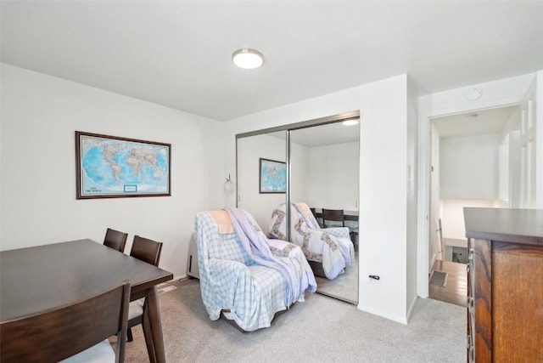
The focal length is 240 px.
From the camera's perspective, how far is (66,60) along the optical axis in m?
2.03

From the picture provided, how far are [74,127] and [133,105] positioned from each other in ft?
2.20

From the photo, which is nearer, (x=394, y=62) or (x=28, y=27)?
(x=28, y=27)

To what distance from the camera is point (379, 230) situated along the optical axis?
2.41 m

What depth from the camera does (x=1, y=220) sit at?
205 centimetres

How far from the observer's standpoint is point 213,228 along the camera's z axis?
2521 millimetres

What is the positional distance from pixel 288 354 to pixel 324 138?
2188 mm

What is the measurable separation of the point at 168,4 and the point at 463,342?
128 inches

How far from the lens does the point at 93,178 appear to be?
2551 mm

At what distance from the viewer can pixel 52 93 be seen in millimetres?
2312

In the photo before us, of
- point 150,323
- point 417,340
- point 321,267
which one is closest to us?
point 150,323

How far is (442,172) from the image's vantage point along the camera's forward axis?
5.05 metres

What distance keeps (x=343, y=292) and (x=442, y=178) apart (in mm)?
3797

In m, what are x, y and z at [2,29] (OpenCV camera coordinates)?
(-1.79, -1.01, 1.62)

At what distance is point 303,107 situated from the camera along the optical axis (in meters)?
2.97

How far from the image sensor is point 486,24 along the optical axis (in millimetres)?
1565

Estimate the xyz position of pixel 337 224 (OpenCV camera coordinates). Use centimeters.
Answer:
(78, 51, 288)

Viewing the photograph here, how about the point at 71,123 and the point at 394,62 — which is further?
the point at 71,123

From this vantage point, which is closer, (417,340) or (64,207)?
(417,340)

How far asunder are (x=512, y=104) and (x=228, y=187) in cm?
345

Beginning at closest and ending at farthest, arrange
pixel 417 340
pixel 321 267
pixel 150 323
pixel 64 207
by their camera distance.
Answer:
pixel 150 323 → pixel 417 340 → pixel 64 207 → pixel 321 267

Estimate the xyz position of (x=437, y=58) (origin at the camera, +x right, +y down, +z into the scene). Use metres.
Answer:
(1.35, -1.00, 1.99)

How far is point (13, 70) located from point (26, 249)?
5.06 ft
